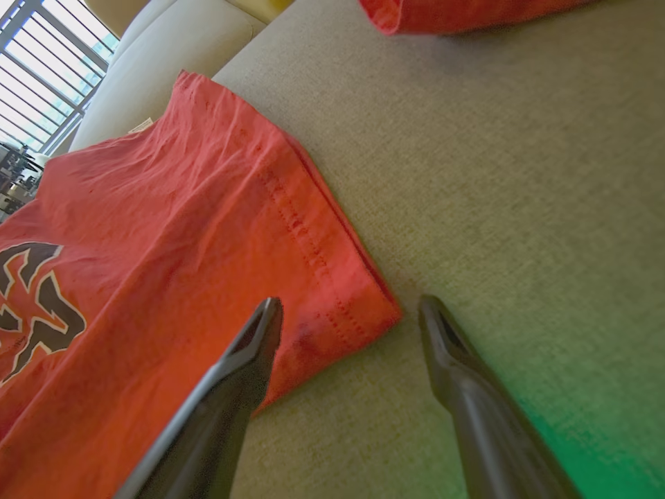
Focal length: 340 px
Q1. Does the surface at (260, 450) lie beyond 240 mm of the camera? Yes or no?
A1. No

Q2. Tell me the distance between the camera and the surface at (573, 238).
A2. The depth is 85 mm.

Q3. Is distance camera to the surface at (591, 276) smaller than 40 mm? Yes or no?
A3. No

Q4. Depth order question: does the surface at (40, 135) come after the surface at (481, 344) going away from the camera? Yes or no?
A4. Yes

Q5. Are the camera and the surface at (508, 205) less than 40 mm apart? Yes or no?
A5. No

Q6. Estimate depth: the surface at (656, 42).
A6. Looks like 99 mm.

Q7. In the actual world, the surface at (656, 42) is how far from the surface at (591, 276)?
A7. Close to 79 mm.

